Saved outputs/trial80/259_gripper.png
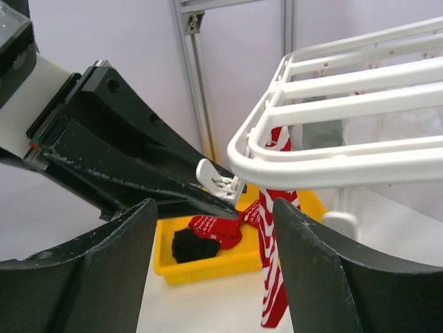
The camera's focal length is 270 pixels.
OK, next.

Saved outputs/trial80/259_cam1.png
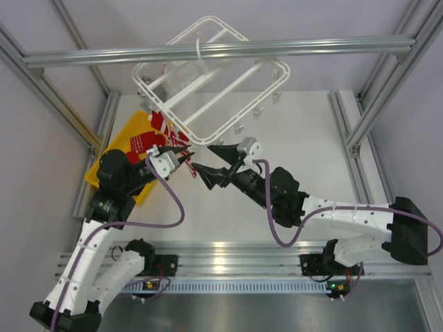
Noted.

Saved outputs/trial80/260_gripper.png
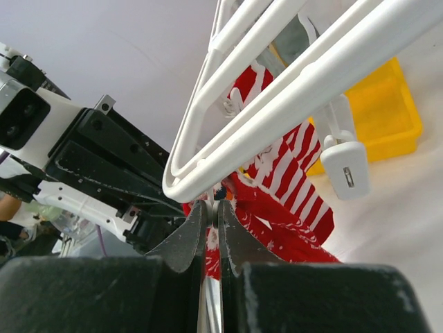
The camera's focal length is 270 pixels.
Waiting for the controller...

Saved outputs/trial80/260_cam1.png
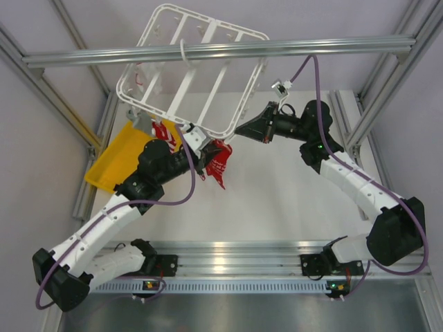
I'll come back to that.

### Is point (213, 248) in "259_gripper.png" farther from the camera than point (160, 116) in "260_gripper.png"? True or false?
False.

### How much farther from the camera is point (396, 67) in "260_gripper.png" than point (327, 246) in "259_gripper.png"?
434 mm.

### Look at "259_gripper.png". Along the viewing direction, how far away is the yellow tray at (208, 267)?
511 mm.

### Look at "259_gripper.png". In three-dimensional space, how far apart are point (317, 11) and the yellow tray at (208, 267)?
669 mm.

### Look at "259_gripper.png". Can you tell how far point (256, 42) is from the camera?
722 mm.

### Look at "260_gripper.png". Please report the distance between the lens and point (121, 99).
716 mm.

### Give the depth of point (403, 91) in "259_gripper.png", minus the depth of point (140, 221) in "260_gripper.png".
-371 mm.

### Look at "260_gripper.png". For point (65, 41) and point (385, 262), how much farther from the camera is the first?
223 mm.

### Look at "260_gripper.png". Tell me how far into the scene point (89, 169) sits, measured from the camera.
200 mm.

